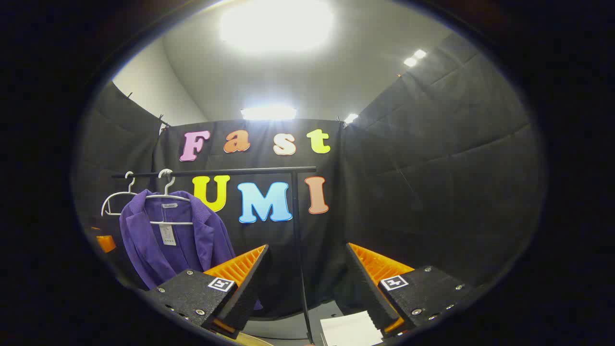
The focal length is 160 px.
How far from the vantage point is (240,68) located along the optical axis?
1.539 meters

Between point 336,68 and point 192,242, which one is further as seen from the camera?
point 336,68

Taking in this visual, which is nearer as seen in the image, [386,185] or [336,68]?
[386,185]

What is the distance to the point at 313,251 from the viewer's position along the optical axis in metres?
1.031

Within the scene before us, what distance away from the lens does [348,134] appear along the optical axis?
1.260 meters

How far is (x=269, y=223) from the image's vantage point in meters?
0.971

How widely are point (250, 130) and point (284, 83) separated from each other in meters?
1.532

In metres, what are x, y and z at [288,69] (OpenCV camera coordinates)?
(-0.293, -1.778, 1.743)

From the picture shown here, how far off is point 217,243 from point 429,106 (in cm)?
103.5

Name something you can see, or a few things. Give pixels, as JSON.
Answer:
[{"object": "white sheet", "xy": [350, 329]}, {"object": "jacket", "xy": [173, 245]}]

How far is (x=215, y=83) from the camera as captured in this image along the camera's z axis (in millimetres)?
1700

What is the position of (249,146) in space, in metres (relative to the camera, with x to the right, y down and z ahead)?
(-0.487, -0.282, 1.182)

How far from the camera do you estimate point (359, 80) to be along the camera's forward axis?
6.614 ft

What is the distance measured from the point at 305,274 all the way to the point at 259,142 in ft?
4.130

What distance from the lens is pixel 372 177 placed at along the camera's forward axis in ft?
3.060

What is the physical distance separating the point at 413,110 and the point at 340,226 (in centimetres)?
102.7

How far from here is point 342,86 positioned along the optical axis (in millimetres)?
2213

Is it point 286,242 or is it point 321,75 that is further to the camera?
point 321,75
